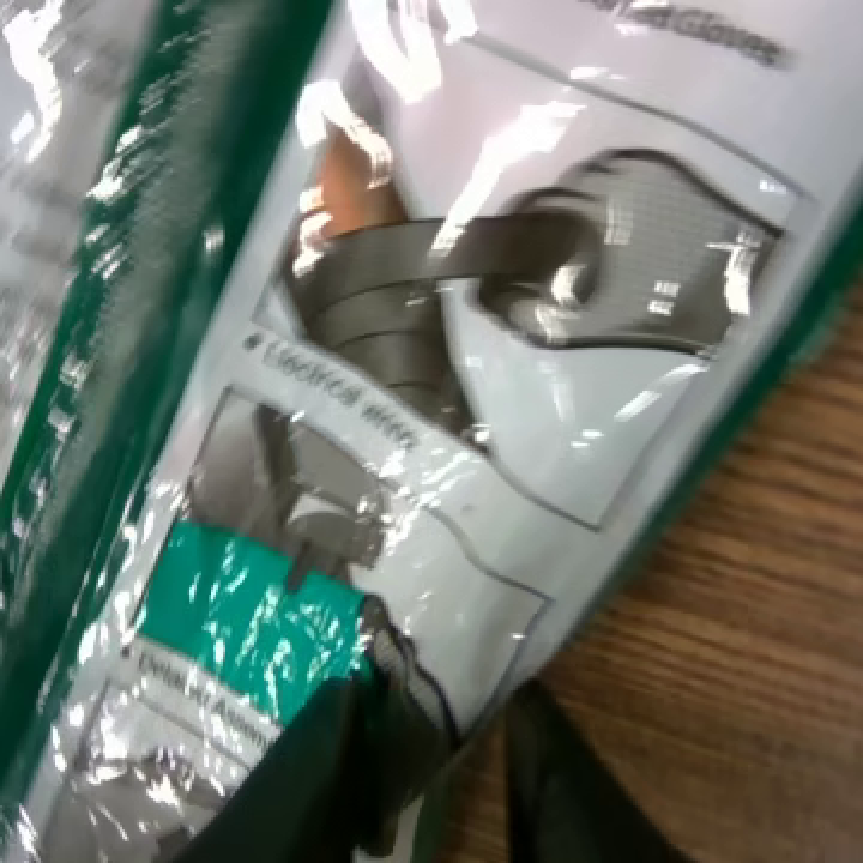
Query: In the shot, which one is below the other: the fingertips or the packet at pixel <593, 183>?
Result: The fingertips
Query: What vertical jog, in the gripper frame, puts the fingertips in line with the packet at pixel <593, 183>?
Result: Up 6.0 cm
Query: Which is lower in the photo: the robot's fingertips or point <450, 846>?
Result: Point <450, 846>
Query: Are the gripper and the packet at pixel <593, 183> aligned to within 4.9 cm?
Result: No
